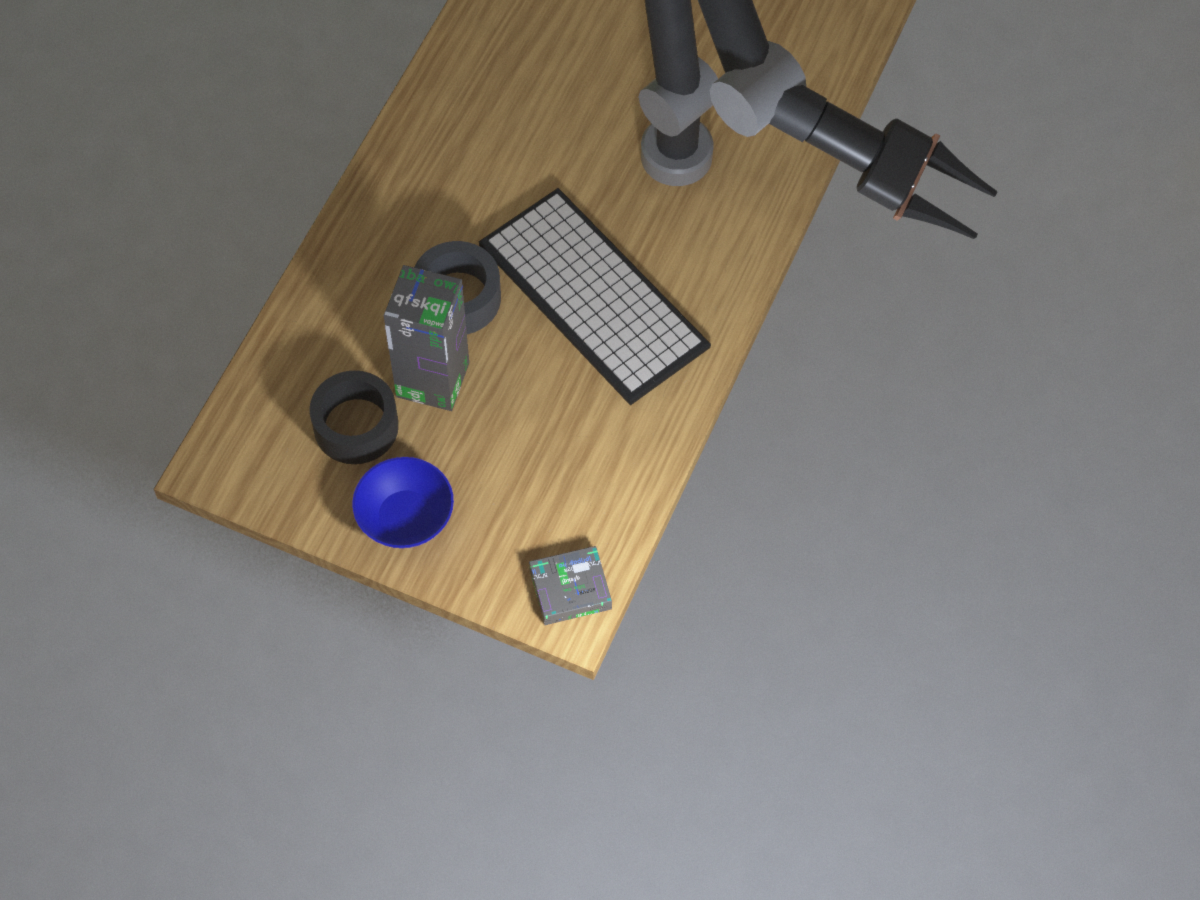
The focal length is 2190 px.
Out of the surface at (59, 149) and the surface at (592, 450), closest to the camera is the surface at (592, 450).
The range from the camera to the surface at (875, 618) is 330 cm.
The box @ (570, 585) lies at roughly 254 cm from the camera.
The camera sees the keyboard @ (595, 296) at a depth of 274 cm.
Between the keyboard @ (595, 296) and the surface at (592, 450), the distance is 21 cm.
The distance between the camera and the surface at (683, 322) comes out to 272 cm.
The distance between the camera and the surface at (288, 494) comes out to 262 cm.
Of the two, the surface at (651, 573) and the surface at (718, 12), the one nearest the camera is the surface at (718, 12).
